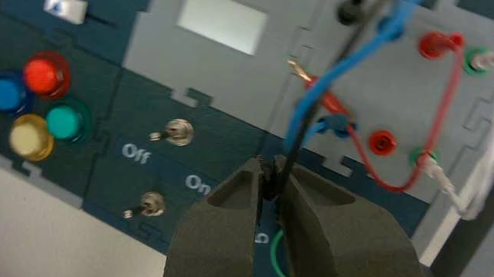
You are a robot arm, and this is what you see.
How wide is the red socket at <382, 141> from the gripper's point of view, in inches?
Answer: 0.6 inches.
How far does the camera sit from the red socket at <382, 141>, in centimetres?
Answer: 18.0 centimetres.
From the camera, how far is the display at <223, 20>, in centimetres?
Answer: 19.0 centimetres.
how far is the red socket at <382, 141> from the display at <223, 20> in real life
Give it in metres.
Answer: 0.112 metres.
